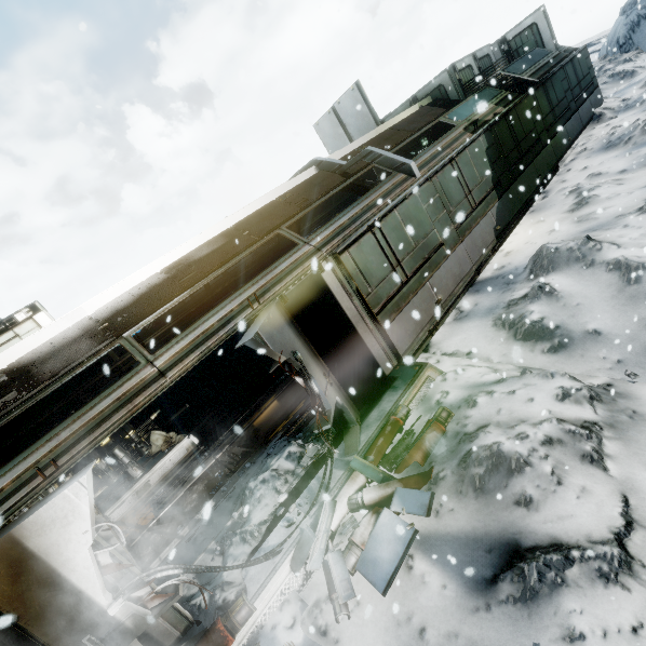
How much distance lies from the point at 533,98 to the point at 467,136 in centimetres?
424

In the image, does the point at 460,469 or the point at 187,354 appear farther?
the point at 187,354

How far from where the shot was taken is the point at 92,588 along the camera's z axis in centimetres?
366

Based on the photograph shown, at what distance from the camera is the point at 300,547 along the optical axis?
4.70 metres

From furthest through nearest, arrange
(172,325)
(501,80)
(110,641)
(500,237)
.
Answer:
1. (501,80)
2. (172,325)
3. (500,237)
4. (110,641)

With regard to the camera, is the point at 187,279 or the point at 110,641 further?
the point at 187,279

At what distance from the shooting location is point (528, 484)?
3.85 metres

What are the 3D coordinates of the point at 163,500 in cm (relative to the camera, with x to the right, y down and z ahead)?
(-421, 468, 901)

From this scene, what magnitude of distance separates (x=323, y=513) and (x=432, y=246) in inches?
239

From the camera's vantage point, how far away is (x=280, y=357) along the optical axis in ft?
15.9

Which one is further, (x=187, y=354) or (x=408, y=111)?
(x=408, y=111)

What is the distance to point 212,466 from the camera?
917 centimetres

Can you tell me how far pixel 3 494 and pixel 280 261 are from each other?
500 centimetres

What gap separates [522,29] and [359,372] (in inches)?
678

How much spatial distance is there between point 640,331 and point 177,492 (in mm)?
10271

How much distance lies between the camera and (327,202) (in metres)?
15.3

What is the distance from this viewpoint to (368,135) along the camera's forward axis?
11719mm

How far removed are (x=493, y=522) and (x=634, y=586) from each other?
1.21 metres

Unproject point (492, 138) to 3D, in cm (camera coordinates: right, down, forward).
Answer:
(486, -531, 1009)

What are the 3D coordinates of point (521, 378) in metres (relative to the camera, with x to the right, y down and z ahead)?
(2.88, 0.81, 5.09)

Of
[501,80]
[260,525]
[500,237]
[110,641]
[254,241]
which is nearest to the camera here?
[110,641]

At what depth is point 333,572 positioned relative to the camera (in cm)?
416

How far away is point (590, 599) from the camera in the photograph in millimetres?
2922
